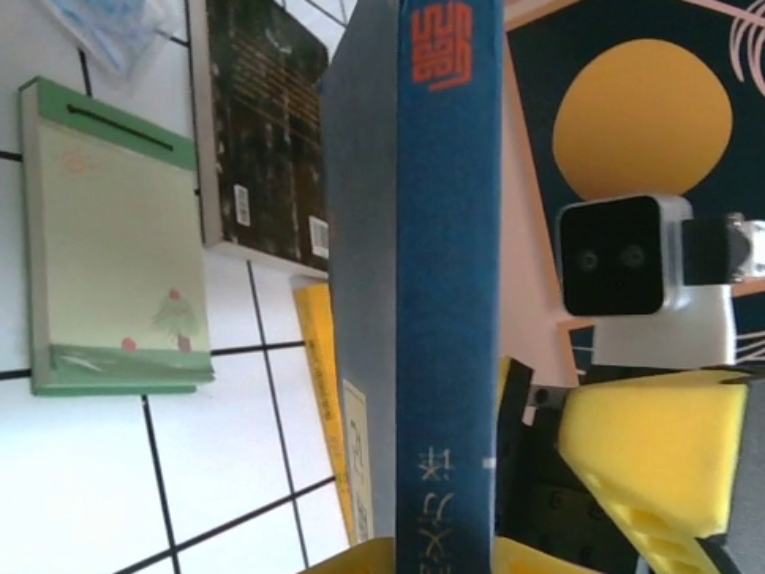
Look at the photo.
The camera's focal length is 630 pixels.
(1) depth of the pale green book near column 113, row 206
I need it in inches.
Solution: About 12.2 in from the camera.
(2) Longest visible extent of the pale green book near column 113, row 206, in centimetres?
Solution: I'd say 14.7 cm.
